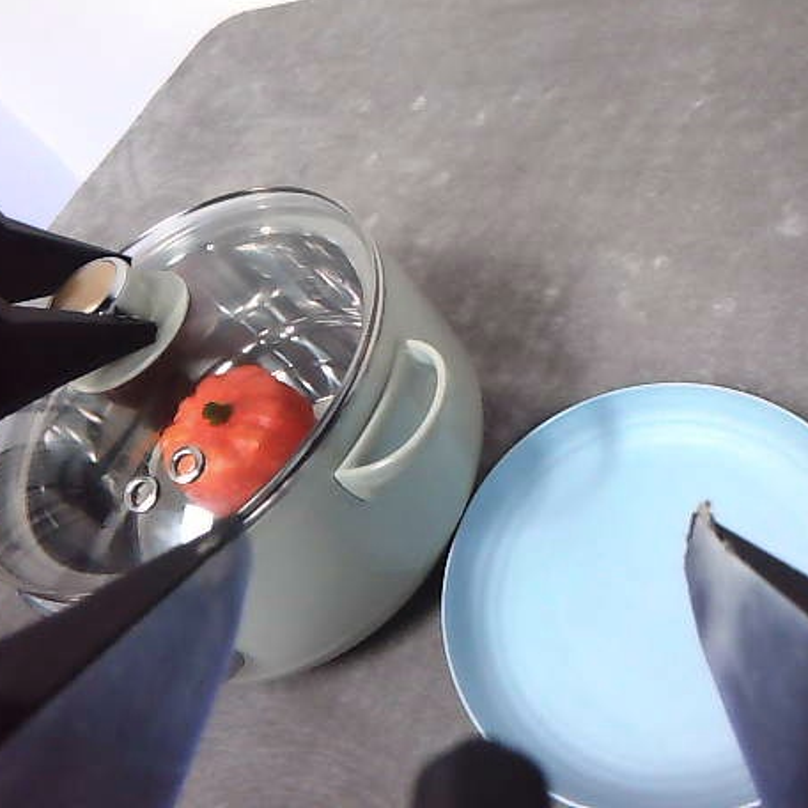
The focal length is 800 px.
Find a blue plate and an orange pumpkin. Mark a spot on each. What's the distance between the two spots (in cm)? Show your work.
Blue plate: at (574, 658), depth ≈ 36.8 cm
Orange pumpkin: at (245, 422), depth ≈ 40.0 cm
Offset across the image ≈ 19.3 cm
Depth offset = 40.0 - 36.8 = 3.2 cm
Total distance = √(offset across the image² + depth offset²) = √(19.3² + 3.2²) = 19.6 cm
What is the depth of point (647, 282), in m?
0.477
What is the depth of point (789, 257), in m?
0.444
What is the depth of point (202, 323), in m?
0.476
